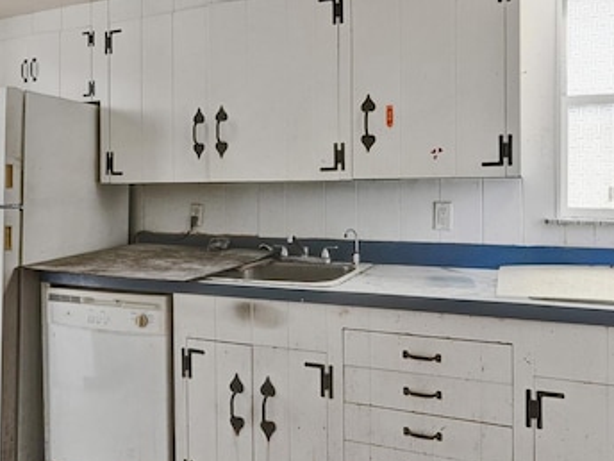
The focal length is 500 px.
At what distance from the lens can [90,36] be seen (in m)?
2.67

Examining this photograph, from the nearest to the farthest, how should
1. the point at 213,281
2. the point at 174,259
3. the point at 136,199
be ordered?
the point at 213,281, the point at 174,259, the point at 136,199

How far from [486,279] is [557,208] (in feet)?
1.63

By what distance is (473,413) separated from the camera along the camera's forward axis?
175 centimetres

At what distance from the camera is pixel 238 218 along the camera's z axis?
2752 millimetres

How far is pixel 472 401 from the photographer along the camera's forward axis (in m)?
1.74

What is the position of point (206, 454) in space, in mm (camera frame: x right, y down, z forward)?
(-404, 885, 2112)

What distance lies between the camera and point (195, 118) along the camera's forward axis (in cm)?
246

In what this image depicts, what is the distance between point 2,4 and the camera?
2.68 m

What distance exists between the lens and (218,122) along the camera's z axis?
241cm

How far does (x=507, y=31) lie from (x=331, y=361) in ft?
4.76

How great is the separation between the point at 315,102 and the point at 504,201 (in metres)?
0.97

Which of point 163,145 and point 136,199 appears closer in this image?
point 163,145

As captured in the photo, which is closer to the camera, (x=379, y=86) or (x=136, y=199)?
(x=379, y=86)

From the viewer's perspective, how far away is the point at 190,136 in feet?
8.15

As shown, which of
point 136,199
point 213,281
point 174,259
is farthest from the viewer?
point 136,199

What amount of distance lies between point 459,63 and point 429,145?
36 cm

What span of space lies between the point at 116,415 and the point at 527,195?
203 centimetres

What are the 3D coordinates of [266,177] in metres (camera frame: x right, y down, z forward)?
(-0.19, -0.26, 2.34)

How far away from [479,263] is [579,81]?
940 mm

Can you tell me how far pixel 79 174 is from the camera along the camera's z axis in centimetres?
257

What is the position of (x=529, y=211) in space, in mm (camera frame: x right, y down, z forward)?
(1002, -93, 2236)
